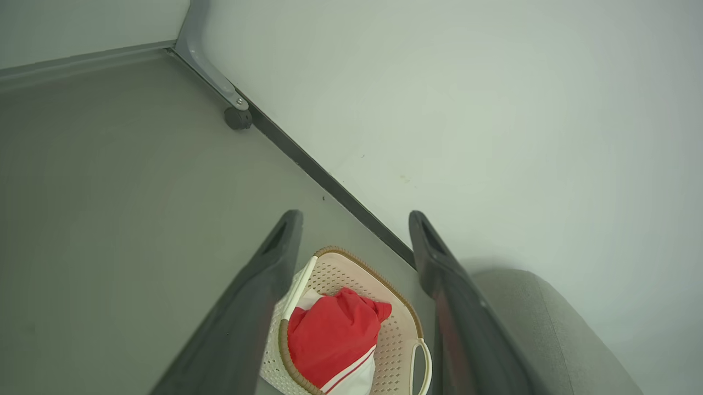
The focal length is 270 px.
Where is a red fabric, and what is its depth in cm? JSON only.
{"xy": [333, 329], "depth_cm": 43.7}
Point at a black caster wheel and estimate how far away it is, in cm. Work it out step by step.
Position in the image: (238, 118)
Opposite edges: (224, 118), (251, 118)
Span in the image = 251 - 224 = 27 px
Actual span ≈ 6.5 cm
Distance from the camera = focal length × actual span / span in the image = 270 × 6.5 / 27 = 65.0 cm
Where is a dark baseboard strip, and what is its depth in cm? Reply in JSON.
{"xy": [264, 124], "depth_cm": 70.5}
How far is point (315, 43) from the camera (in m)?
0.56
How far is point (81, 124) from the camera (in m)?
0.43
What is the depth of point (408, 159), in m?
0.67
